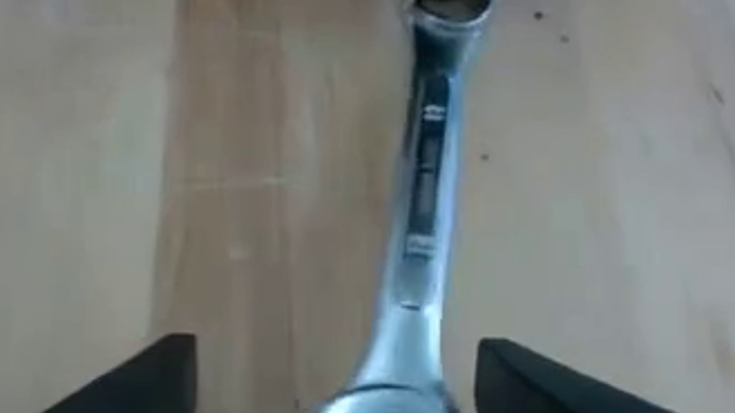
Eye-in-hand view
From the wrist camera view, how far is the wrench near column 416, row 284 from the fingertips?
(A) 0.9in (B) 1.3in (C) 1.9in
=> (B)
